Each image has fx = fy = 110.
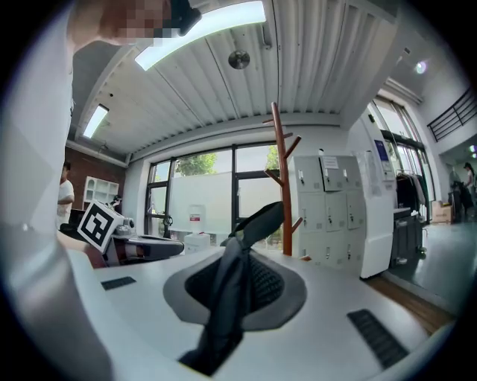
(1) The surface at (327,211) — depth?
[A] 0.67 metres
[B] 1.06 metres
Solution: [B] 1.06 metres
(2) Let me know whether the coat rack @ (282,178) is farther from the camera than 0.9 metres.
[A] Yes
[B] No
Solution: [B] No
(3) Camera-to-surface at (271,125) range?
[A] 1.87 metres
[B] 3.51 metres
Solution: [A] 1.87 metres
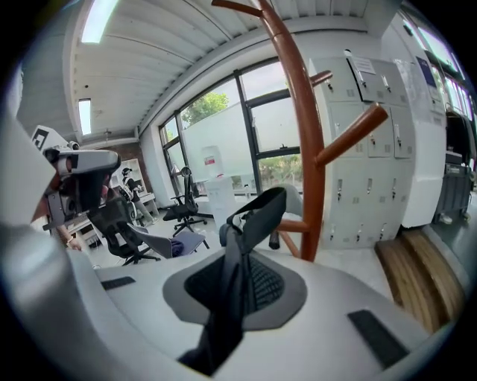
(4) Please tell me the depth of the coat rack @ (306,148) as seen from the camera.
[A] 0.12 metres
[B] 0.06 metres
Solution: [A] 0.12 metres
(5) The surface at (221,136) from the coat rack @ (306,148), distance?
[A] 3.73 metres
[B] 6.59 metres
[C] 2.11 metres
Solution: [C] 2.11 metres
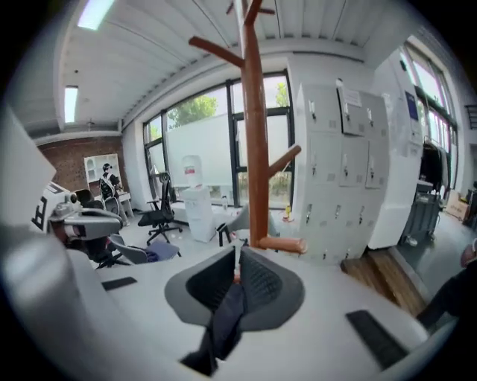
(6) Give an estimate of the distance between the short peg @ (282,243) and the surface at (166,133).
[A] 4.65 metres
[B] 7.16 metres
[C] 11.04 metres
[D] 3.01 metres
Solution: [D] 3.01 metres
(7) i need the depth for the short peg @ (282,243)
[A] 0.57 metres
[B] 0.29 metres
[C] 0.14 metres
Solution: [C] 0.14 metres
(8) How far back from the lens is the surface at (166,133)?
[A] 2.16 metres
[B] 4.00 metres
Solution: [A] 2.16 metres
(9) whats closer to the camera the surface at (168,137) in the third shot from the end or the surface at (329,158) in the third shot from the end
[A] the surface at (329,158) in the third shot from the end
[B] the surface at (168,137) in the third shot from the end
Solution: [A] the surface at (329,158) in the third shot from the end
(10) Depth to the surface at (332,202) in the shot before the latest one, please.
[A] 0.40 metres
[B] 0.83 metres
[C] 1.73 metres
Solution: [B] 0.83 metres
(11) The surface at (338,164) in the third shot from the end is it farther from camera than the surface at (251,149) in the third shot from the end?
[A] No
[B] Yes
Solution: [A] No
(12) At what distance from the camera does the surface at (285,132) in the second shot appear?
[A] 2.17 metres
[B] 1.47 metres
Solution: [B] 1.47 metres
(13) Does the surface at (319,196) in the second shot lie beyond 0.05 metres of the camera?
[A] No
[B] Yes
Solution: [B] Yes
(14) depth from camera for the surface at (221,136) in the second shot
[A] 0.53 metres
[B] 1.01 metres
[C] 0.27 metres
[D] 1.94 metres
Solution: [D] 1.94 metres
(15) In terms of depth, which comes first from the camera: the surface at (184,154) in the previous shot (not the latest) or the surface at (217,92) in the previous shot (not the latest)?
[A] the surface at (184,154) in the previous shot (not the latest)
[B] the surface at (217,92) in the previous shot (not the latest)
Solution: [B] the surface at (217,92) in the previous shot (not the latest)
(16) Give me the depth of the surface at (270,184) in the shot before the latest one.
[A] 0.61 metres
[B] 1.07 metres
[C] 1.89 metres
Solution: [C] 1.89 metres
